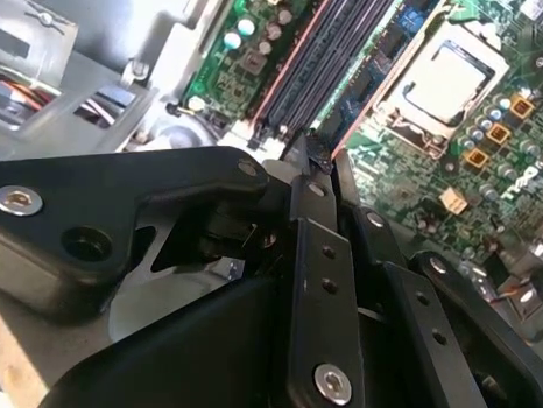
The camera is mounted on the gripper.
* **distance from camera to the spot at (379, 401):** 7.3 cm
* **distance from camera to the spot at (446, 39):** 23.1 cm
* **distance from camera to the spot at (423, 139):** 26.1 cm
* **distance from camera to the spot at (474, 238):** 30.2 cm
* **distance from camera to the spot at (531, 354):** 9.4 cm
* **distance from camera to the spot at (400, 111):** 25.2 cm
